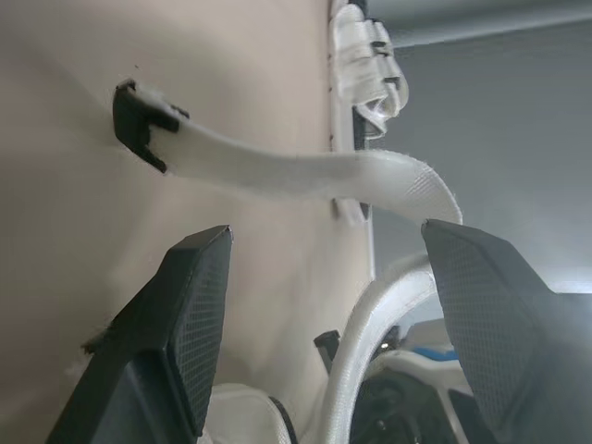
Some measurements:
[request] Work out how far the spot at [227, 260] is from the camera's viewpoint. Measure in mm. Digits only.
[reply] 95
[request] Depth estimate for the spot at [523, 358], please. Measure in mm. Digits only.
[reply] 62
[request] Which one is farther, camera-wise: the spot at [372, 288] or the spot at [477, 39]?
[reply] spot at [477, 39]
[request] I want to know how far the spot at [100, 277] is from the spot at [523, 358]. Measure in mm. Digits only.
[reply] 101
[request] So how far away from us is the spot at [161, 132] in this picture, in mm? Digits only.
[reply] 105
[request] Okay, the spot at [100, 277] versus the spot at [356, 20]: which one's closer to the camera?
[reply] spot at [100, 277]
